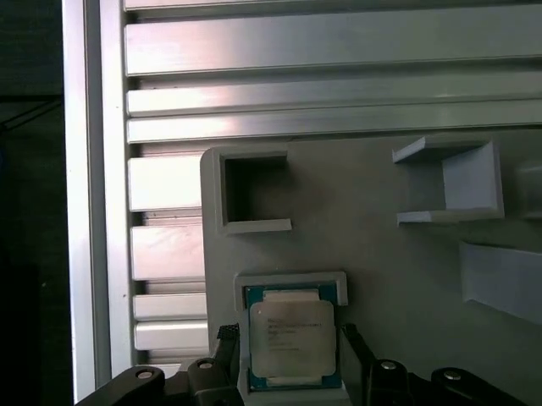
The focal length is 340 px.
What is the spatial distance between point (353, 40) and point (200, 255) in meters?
0.154

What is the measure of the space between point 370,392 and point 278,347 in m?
0.078

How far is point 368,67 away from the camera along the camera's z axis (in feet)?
0.643

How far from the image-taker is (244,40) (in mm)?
196

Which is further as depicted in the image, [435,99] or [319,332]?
[435,99]

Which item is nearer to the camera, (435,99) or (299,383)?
(299,383)

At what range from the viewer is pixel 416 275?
7.25 inches

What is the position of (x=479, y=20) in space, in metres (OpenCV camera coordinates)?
(0.123, -0.109, 0.194)

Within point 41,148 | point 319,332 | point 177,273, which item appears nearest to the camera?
point 319,332

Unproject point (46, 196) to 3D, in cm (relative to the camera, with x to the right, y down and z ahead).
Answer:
(-70.9, -3.1, 105.7)

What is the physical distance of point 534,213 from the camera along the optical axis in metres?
0.178

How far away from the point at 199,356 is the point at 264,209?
0.304ft

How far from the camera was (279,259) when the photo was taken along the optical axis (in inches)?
7.30

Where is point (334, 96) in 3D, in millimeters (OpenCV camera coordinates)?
(38, -64, 195)

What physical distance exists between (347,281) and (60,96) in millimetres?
1026

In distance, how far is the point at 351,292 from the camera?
0.604 ft

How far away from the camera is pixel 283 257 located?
0.185m

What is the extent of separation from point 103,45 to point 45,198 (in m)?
1.058

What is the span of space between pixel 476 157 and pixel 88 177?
0.206 m

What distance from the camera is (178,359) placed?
0.632 feet

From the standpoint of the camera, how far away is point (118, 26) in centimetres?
19.7

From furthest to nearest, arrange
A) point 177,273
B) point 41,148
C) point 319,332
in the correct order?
point 41,148, point 177,273, point 319,332

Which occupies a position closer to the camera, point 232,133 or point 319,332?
point 319,332
